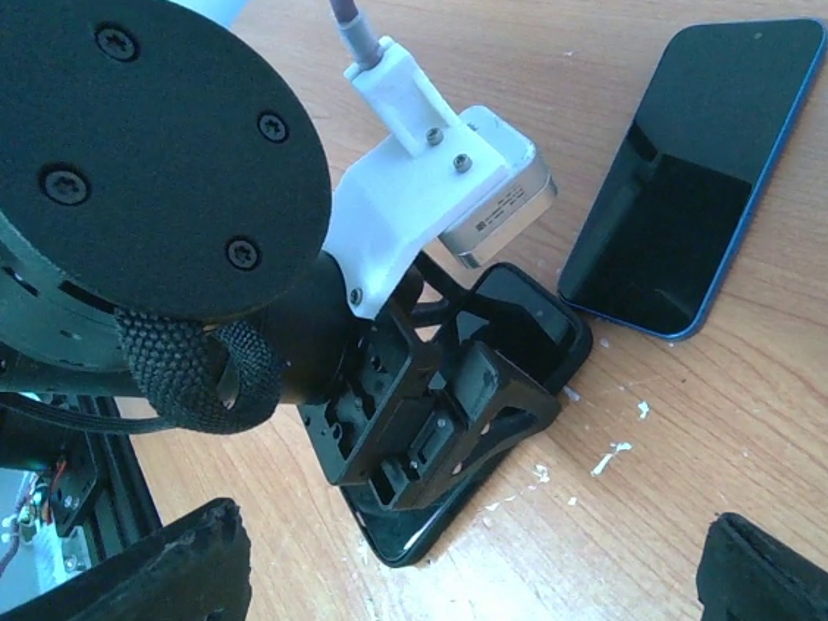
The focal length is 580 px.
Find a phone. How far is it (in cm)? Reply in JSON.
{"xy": [673, 207], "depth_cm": 24.9}
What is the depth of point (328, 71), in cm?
49.2
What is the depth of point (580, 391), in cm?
25.7
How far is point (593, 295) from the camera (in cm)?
26.0
